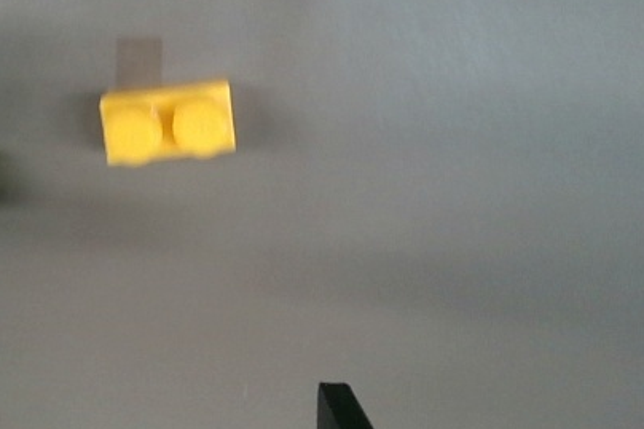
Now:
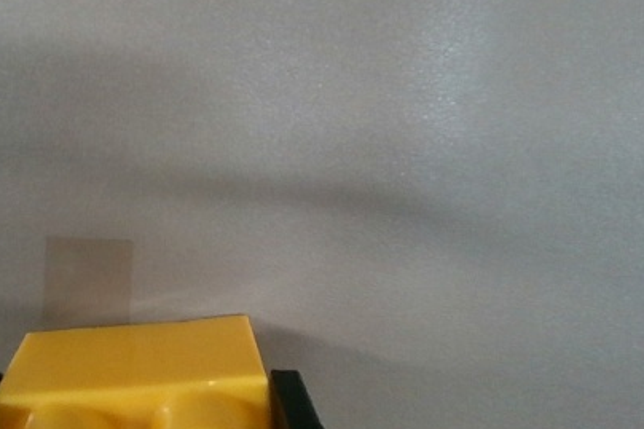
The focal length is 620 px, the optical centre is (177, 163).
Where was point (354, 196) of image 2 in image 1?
[282, 0]
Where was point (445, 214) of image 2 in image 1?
[333, 8]
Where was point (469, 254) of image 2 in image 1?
[347, 31]
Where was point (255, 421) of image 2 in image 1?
[226, 99]
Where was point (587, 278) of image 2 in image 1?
[415, 43]
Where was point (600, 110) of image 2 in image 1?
out of view
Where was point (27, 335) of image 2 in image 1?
[108, 83]
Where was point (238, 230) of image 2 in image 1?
[219, 21]
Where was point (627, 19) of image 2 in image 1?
out of view
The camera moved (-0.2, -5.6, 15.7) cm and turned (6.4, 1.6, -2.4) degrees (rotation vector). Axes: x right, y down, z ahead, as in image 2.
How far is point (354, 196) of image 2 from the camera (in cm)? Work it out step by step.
Match in image 1: (282, 0)
Lens distortion: small
Without the rotation = (282, 0) rotated by (-6.4, -1.6, 2.4) degrees = (267, 77)
Parallax in y = 77 - 196 = -119 px
Pixels from centre = 77 - 163 = -86 px
Depth = (focal length * move down - pixels from centre * move ahead) / parallax = (620 * (-5.6) - (-86) * 15.7) / (-119) = (-3472 - (-1350.2)) / (-119) = -2121.8 / (-119) = 17.8 cm
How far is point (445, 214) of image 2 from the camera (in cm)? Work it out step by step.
Match in image 1: (333, 8)
Lens distortion: small
Without the rotation = (333, 8) rotated by (-6.4, -1.6, 2.4) degrees = (316, 87)
Parallax in x = 316 - 445 = -129 px
Pixels from centre = 316 - 177 = 139 px
Depth = (focal length * move right - pixels from centre * move ahead) / parallax = (620 * (-0.2) - 139 * 15.7) / (-129) = (-124 - 2182.3) / (-129) = -2306.3 / (-129) = 17.9 cm
